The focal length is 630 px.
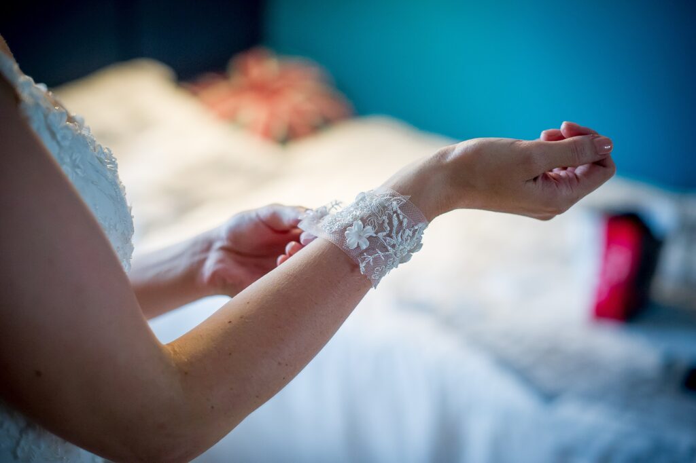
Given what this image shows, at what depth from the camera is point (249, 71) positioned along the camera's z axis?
8.68 feet

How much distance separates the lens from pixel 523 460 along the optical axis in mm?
1144

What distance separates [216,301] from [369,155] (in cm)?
95

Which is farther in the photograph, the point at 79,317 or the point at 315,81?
the point at 315,81

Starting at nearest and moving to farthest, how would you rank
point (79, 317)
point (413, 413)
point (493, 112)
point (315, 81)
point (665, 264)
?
point (79, 317) → point (413, 413) → point (665, 264) → point (493, 112) → point (315, 81)

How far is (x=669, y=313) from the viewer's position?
4.58 feet

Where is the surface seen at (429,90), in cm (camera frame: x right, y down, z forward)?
(32, -56, 251)

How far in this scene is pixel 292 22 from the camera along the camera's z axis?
2920mm

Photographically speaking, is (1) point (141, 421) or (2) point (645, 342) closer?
(1) point (141, 421)

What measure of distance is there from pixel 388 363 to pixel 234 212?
687 mm

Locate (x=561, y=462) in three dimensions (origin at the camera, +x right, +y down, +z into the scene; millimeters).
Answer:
(374, 406, 1108)

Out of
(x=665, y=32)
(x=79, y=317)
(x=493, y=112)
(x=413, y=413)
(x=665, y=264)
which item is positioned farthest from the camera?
(x=493, y=112)

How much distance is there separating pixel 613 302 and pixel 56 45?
2000mm

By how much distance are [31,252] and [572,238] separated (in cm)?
146

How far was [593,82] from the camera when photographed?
2053 mm

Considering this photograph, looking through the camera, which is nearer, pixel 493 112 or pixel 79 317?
pixel 79 317

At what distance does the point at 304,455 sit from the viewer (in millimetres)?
1358

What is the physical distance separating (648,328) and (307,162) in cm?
128

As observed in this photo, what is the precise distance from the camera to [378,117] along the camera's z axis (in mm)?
2584

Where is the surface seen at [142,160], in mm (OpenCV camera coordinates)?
(-652, -225, 2004)

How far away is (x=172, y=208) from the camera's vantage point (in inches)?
71.7

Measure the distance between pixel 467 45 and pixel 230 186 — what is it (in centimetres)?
104

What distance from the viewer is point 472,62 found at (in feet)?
7.71
